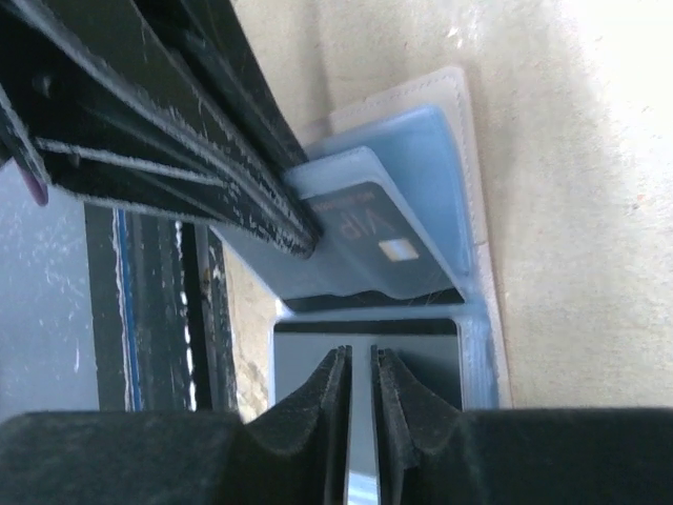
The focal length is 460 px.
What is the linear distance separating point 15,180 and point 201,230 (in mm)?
278

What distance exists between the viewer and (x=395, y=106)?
6.56 inches

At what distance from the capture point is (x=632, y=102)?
0.382 ft

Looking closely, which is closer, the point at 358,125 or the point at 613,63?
the point at 613,63

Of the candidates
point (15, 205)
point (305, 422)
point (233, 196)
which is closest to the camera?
point (305, 422)

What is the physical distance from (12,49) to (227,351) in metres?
0.168

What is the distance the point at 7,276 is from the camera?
446 millimetres

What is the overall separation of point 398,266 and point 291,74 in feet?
0.353

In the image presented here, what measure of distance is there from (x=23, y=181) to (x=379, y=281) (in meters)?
0.391

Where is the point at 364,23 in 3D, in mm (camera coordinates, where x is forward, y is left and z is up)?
(175, -11, 88)

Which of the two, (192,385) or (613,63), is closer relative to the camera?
(613,63)

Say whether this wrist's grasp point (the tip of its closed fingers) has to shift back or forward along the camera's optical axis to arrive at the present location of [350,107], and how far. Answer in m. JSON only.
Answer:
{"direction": "forward", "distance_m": 0.033}

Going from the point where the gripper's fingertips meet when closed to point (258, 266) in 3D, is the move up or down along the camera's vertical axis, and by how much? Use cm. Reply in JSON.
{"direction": "up", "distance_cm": 2.3}

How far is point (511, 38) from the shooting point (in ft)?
0.450

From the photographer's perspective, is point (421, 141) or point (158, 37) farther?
point (421, 141)

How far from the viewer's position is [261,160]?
0.414ft

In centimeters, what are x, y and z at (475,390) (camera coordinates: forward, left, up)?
(13.5, -4.2, -4.2)

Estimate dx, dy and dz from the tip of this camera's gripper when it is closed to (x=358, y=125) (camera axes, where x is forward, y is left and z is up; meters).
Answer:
(0.030, 0.000, 0.077)

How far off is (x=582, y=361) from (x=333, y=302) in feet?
0.279

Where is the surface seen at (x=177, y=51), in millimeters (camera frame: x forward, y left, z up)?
(105, 36, 45)

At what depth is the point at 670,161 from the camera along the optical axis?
0.364 feet

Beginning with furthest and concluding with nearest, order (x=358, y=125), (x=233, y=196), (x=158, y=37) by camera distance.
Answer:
1. (x=358, y=125)
2. (x=233, y=196)
3. (x=158, y=37)

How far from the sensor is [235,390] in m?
0.237

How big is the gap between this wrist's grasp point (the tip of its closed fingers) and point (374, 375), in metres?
0.012

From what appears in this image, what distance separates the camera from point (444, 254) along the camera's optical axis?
0.144 meters

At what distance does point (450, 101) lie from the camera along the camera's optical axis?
15.2cm

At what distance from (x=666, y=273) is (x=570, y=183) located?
0.114ft
